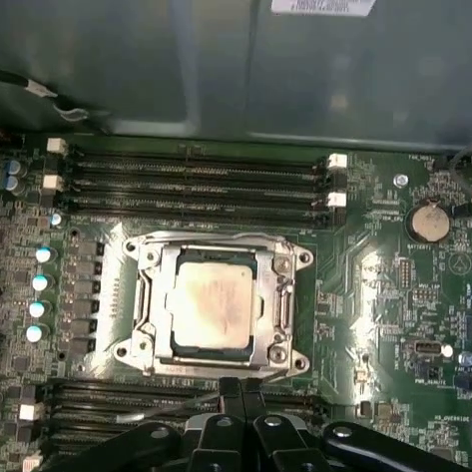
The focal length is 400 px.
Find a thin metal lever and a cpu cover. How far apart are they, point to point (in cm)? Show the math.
Thin metal lever: pixel (178, 403), depth ~ 20.3 cm
Cpu cover: pixel (282, 298), depth ~ 20.5 cm
Gap across the image ~ 7.6 cm
Depth gap = 20.5 - 20.3 = 0.2 cm
Distance = sqrt(gap across the image**2 + depth gap**2) = sqrt(7.6**2 + 0.2**2) = 7.6 cm
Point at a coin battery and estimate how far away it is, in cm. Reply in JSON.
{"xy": [427, 221], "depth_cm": 21.0}
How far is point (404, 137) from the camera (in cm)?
20.7
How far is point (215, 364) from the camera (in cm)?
20.3
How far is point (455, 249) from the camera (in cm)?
21.4
